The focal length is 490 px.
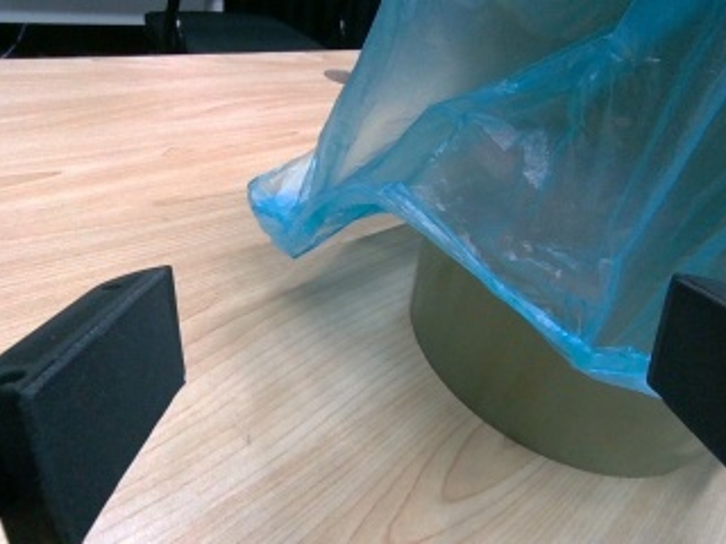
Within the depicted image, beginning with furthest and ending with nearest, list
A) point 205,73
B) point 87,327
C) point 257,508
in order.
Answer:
point 205,73 → point 257,508 → point 87,327

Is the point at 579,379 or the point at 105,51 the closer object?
the point at 579,379

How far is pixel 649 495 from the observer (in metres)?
0.197

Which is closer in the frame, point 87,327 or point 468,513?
point 87,327

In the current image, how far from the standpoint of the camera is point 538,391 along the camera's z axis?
18.5cm

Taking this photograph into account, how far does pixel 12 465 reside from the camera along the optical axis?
5.7 cm

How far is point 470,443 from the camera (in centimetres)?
20.0

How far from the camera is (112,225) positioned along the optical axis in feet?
0.866

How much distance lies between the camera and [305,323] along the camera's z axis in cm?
23.6

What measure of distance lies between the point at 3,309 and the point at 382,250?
18.8 centimetres

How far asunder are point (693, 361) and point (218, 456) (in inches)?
5.95

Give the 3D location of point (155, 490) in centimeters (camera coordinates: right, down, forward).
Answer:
(-6.9, 7.3, 16.2)

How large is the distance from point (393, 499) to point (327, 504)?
0.024m

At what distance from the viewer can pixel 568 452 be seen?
195 millimetres

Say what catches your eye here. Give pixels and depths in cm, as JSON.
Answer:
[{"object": "bin", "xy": [525, 372], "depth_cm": 18.5}]

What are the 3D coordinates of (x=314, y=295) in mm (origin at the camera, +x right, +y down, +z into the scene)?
(-25, 12, 251)

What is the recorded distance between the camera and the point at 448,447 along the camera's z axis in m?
0.196

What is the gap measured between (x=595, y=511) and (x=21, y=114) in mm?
411
